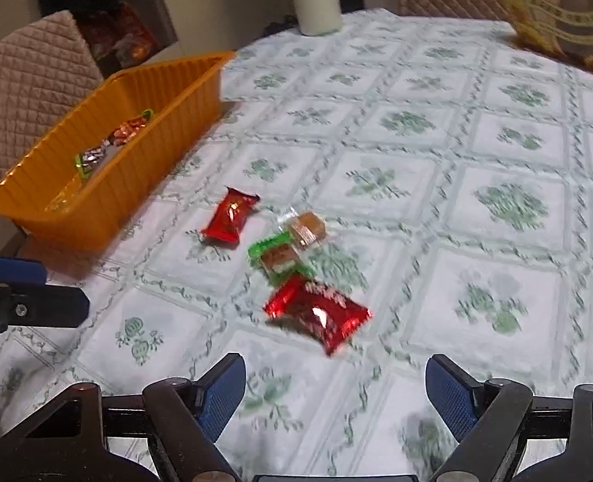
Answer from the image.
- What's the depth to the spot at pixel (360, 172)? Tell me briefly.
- Around 31.9 centimetres.
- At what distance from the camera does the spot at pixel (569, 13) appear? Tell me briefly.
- Its depth is about 33.6 centimetres.
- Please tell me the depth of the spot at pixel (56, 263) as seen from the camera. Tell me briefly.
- I'd estimate 35.0 centimetres.
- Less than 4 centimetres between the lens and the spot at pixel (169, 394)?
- No.
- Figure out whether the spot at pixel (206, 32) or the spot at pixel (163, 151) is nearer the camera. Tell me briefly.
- The spot at pixel (163, 151), by the look of it.
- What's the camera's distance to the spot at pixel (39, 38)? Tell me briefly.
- 78.2 centimetres from the camera.
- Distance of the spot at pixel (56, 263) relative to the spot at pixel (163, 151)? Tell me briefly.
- They're about 14.9 centimetres apart.
